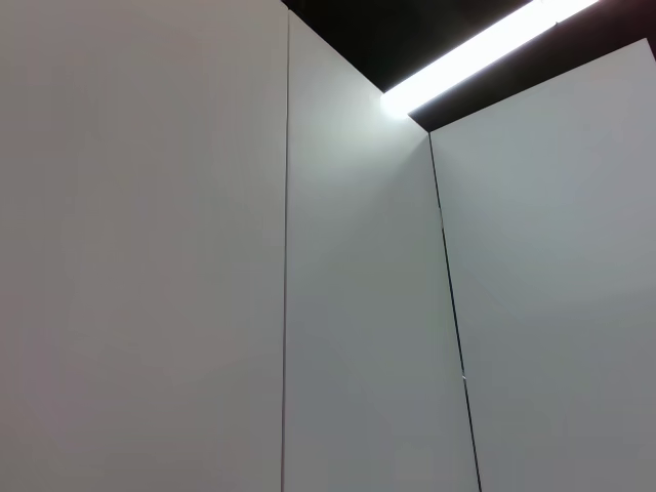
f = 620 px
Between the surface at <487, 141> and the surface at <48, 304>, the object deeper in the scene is the surface at <487, 141>.
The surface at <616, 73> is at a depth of 99.6 cm.
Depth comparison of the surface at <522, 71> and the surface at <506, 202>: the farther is the surface at <522, 71>.
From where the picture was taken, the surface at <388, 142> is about 104.8 cm away.
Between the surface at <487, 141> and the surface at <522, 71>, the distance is 230.2 cm.
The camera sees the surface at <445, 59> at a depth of 310.0 cm.
